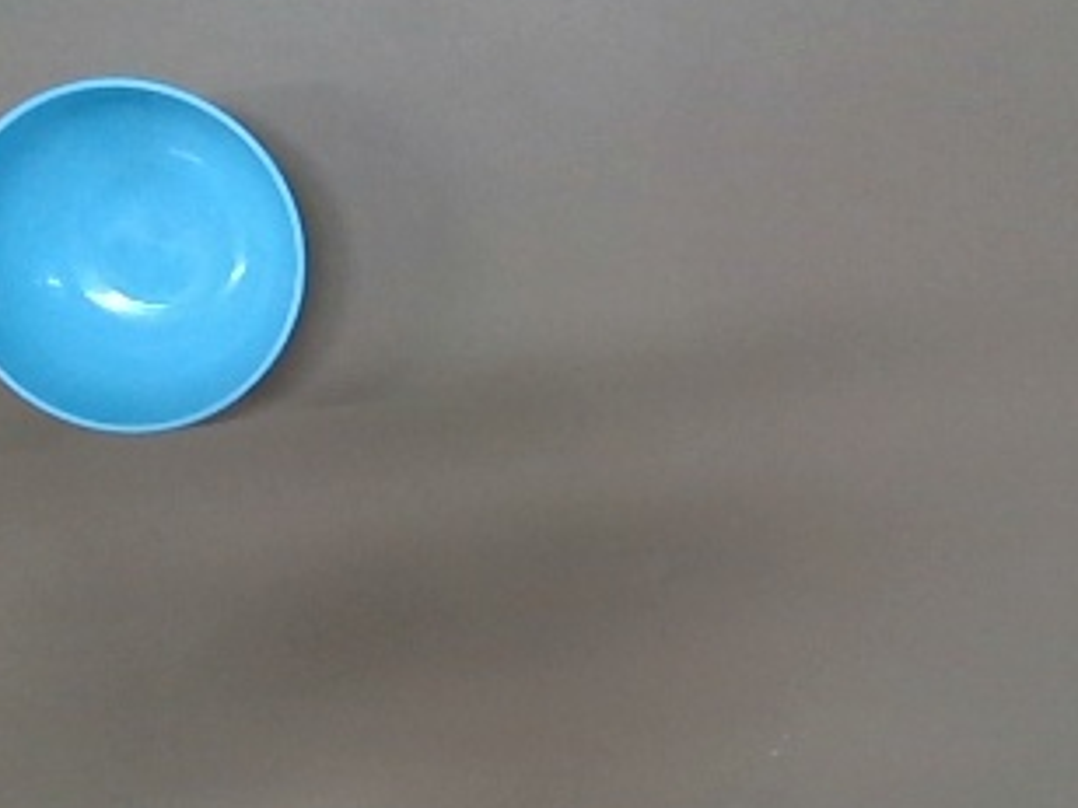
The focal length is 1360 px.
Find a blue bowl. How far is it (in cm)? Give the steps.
Pixel: (127, 257)
Edge pixels: (126, 82), (126, 431)
Size in the image = 431 - 82 = 349 px
True size ≈ 13.4 cm
Depth = focal length * true size / size in the image = 1360 * 13.4 / 349 = 52.2 cm
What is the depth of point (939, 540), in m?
0.599
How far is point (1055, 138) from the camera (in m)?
0.564
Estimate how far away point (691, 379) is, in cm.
58.0
